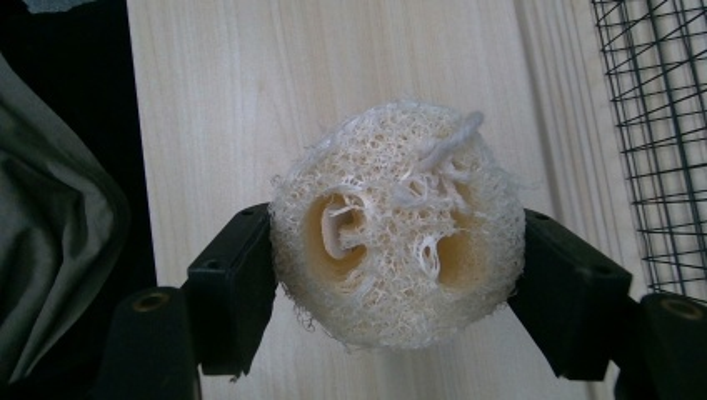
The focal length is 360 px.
how far away is the spot at pixel (282, 147) from the camera in this shot
Answer:
About 7.6 inches.
What distance separates the spot at pixel (611, 244) from the spot at pixel (19, 362)?
Answer:
15.7 inches
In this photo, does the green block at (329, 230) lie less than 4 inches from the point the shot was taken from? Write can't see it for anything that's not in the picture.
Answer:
can't see it
Which is further off, the spot at pixel (669, 45) or the loofah at (399, 225)? Write can't see it for anything that's not in the picture.
Answer:
The spot at pixel (669, 45) is the more distant one.
